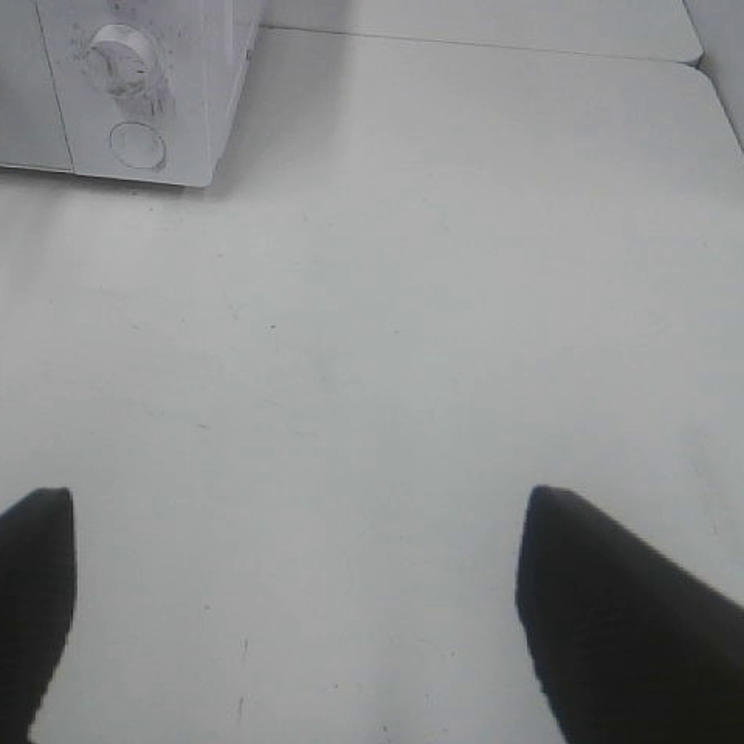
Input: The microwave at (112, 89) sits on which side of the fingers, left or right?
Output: left
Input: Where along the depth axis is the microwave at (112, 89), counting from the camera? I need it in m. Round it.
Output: 0.45 m
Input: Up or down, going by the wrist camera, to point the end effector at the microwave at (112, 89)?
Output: up
